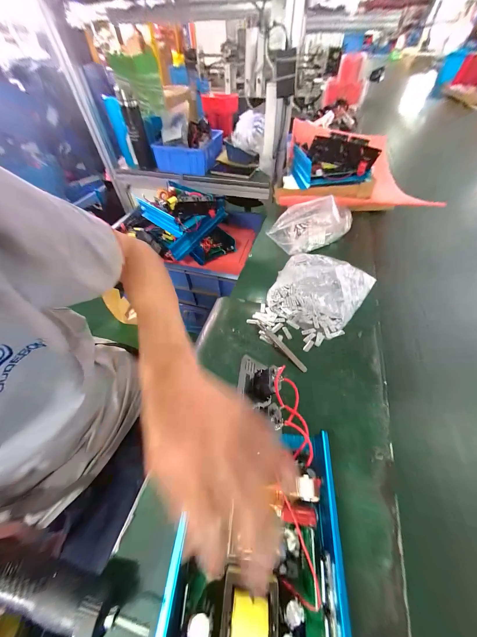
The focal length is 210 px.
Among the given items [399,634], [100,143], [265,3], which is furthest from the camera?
[100,143]

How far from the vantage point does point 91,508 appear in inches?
12.41

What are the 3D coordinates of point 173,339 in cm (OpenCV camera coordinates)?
(-7.0, 2.3, 22.6)

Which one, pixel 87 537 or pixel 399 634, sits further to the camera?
pixel 87 537

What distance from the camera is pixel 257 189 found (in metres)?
0.804

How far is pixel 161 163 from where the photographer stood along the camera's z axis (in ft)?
2.627

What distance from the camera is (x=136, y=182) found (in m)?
0.898

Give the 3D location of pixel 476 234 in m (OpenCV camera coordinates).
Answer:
(1.258, -0.442, 1.109)

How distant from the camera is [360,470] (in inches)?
9.84

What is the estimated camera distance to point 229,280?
2.261 feet

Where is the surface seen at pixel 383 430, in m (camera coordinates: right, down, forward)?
(0.190, 0.147, 0.276)

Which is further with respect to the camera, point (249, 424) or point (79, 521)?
point (79, 521)

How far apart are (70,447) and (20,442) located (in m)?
0.064

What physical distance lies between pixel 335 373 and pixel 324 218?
324mm

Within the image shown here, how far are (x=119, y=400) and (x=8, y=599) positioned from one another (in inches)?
8.81

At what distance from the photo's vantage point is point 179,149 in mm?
740

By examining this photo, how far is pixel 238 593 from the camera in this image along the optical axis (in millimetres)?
170

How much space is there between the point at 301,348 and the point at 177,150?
817mm

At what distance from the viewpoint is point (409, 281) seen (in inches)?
46.00

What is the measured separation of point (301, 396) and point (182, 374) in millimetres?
195

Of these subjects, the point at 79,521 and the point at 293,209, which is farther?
the point at 293,209

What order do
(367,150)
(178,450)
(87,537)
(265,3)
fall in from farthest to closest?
1. (265,3)
2. (367,150)
3. (87,537)
4. (178,450)

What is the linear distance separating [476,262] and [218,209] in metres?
1.214
